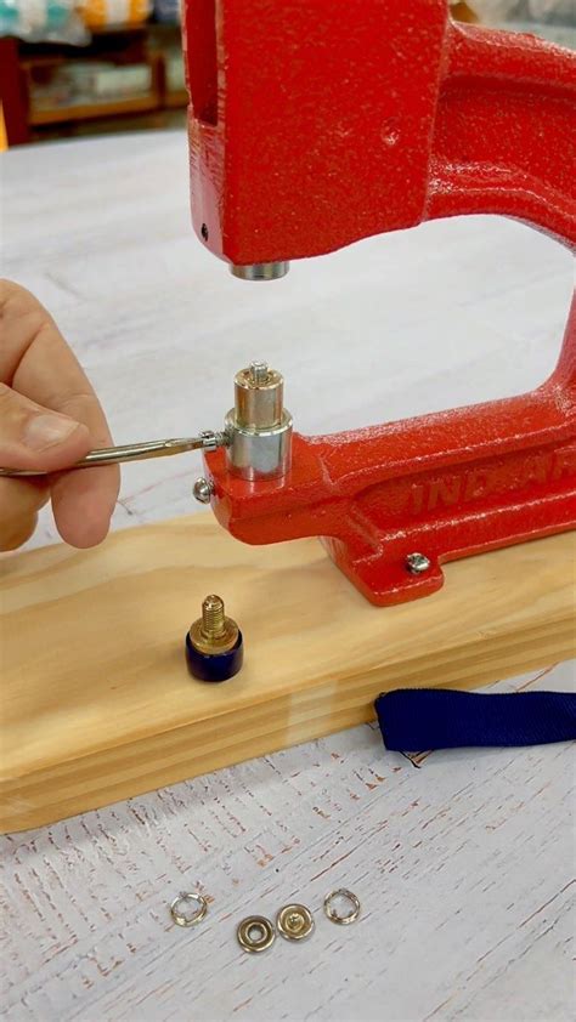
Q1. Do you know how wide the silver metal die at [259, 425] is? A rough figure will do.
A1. 0.02 meters wide.

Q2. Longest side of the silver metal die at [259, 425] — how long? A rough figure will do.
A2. Maybe 0.03 meters.

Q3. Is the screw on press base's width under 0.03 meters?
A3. Yes

